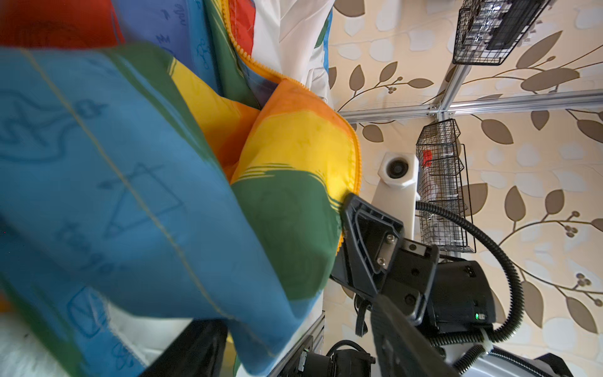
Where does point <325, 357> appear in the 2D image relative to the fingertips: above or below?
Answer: Below
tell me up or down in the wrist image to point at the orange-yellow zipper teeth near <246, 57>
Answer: Up
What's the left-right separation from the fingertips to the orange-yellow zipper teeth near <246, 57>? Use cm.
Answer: Left: 4.5cm
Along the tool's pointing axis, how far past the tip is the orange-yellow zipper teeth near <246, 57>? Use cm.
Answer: About 14.9cm
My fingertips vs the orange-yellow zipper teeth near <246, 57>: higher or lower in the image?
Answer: Lower
